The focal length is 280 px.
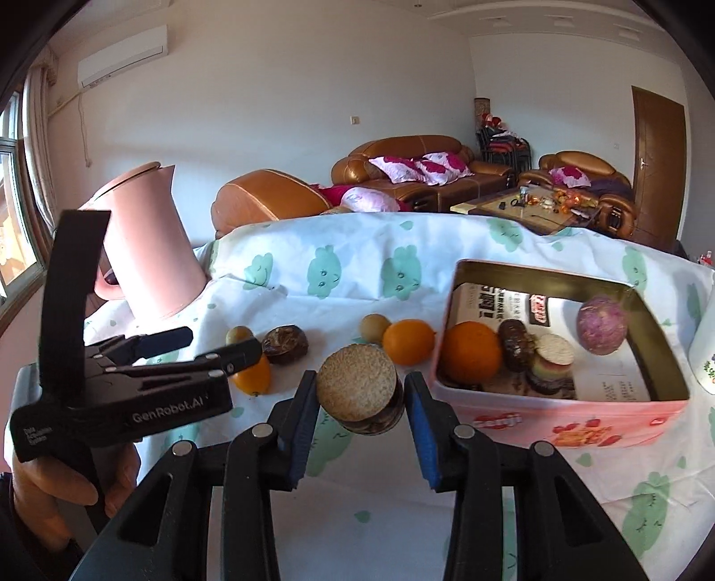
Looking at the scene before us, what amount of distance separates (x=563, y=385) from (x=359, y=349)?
166mm

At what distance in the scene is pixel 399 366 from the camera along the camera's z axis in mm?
210

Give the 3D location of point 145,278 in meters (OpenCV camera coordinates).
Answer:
(-0.299, -0.041, 0.295)

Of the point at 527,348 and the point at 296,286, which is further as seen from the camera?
the point at 296,286

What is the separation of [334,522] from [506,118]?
4.799 meters

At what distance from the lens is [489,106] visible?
313.0 centimetres

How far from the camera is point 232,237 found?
1.219 feet

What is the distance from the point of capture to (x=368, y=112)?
239.4cm

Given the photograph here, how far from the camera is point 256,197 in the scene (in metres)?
1.112

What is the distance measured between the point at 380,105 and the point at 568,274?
10.276 feet

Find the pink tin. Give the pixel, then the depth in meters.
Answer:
(559, 420), 0.113 meters

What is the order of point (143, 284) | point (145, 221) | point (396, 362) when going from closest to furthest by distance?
point (396, 362), point (145, 221), point (143, 284)

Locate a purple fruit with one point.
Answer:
(601,324)

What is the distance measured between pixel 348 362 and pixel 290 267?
24.6 cm

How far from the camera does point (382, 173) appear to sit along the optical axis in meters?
2.247

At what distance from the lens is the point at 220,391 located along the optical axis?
0.110 m

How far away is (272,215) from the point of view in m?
1.077

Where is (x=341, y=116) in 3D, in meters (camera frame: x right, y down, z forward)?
(-0.193, -1.906, 2.257)

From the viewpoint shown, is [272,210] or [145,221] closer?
[145,221]
